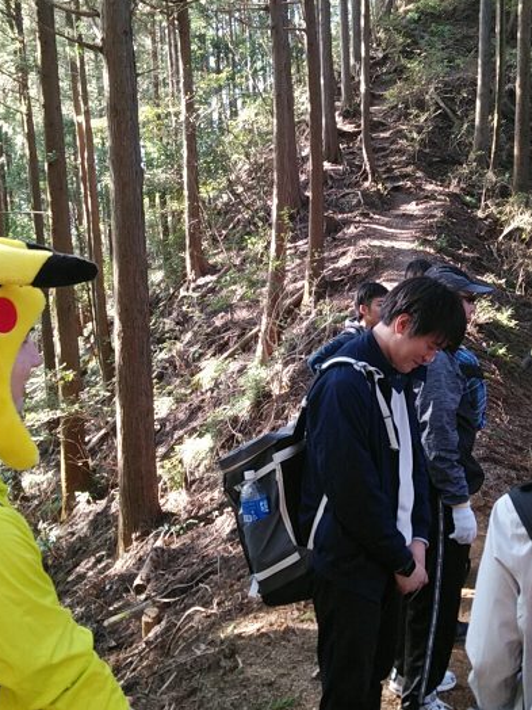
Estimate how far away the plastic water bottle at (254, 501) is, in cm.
302.0
